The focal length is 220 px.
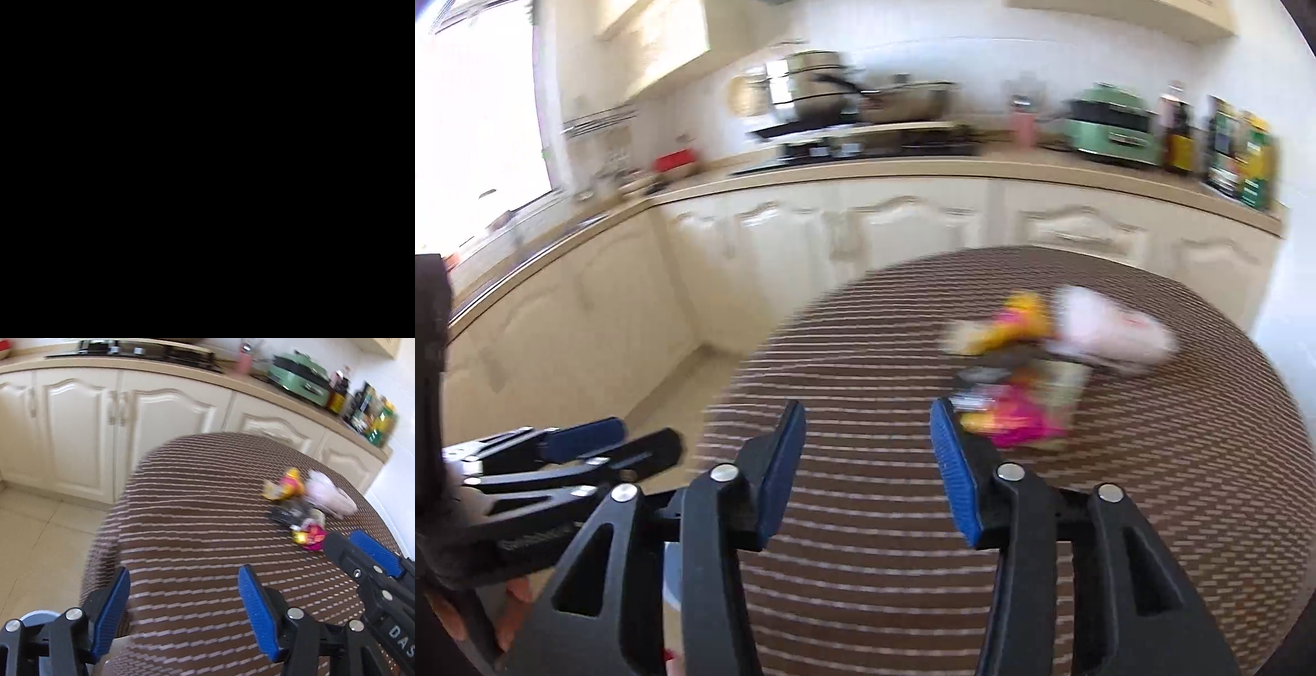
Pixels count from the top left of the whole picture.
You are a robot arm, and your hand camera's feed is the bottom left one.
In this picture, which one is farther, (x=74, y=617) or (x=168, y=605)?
(x=168, y=605)

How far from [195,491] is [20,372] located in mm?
976

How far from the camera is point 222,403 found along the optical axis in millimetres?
725

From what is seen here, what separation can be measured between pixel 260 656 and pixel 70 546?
101.6 centimetres

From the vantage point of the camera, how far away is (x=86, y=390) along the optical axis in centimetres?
66.4

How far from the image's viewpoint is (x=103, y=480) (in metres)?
0.953

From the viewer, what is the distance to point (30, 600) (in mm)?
635

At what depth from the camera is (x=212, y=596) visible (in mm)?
185

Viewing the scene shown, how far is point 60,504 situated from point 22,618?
2.603ft

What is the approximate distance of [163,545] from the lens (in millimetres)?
210

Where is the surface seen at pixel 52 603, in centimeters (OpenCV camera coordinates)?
(-62.1, 39.1, 67.5)

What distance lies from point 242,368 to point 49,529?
128.2 cm

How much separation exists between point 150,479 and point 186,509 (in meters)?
0.070

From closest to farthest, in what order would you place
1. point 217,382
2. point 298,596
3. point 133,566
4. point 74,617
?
point 74,617 → point 133,566 → point 298,596 → point 217,382

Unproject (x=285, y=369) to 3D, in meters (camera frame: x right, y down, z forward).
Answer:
(0.354, -0.592, 0.790)

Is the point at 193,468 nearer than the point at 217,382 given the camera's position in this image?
Yes

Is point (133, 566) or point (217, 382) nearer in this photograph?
point (133, 566)

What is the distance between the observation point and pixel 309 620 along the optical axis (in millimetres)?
72

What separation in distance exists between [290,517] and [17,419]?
115.6 cm

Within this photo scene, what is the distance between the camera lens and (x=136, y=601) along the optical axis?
6.58 inches

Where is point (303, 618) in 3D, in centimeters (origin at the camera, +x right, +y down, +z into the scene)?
(3.9, 4.3, 7.4)

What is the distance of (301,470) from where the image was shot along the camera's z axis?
446 mm

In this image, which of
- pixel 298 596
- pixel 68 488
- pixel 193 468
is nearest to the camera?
pixel 298 596
